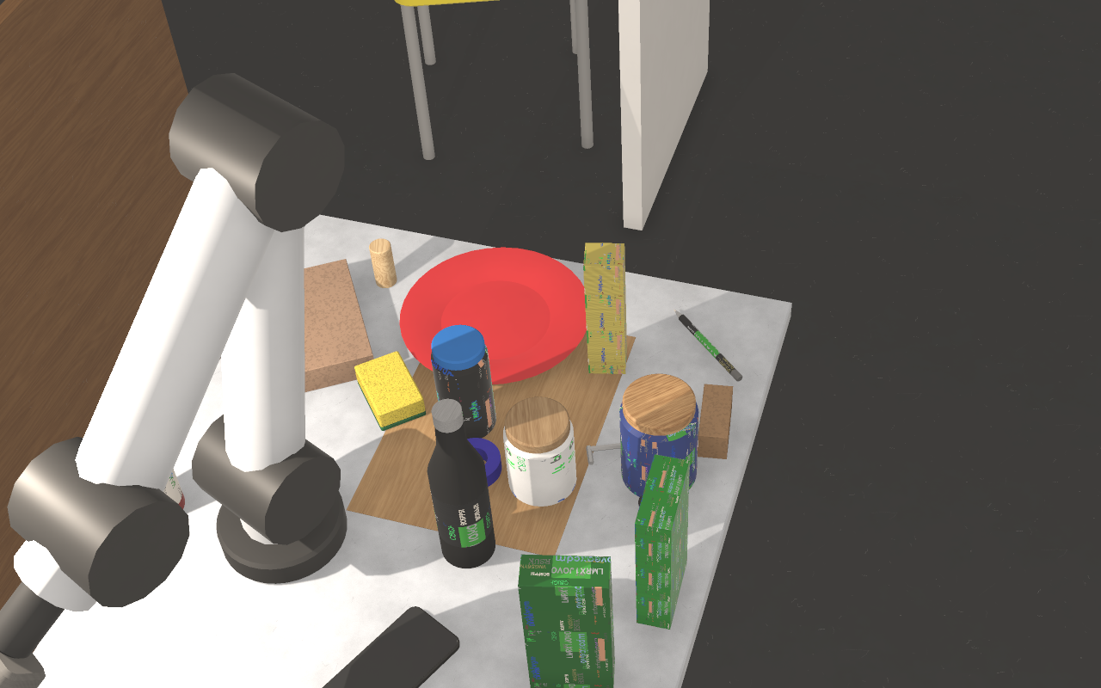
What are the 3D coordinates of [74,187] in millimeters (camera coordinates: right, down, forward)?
(-563, -185, 1728)

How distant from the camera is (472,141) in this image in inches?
139.03

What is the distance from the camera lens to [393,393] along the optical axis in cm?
173.3

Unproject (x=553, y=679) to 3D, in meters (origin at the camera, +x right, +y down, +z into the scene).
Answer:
(0.003, 0.339, 1.474)

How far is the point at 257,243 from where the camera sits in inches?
51.33

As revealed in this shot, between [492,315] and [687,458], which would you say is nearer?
[687,458]

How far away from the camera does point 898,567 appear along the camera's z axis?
8.654ft

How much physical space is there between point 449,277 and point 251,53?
7.058 ft

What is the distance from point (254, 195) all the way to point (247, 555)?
481mm

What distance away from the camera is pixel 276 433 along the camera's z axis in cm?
148.0

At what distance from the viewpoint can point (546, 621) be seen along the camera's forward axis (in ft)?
4.578

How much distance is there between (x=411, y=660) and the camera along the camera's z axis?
1511mm

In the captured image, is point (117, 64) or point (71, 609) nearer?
point (71, 609)

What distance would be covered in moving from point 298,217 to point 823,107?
244.3cm

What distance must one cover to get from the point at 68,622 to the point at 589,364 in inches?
25.92

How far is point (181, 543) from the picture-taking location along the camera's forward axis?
4.297ft

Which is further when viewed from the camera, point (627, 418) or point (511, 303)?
point (511, 303)
